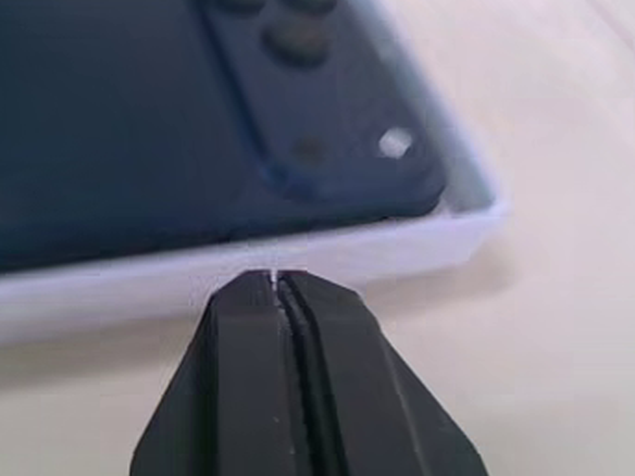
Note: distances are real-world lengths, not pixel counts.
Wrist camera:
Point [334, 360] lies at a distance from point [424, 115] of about 127 mm.
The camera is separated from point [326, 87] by 171 mm.
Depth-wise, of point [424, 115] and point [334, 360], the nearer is point [334, 360].
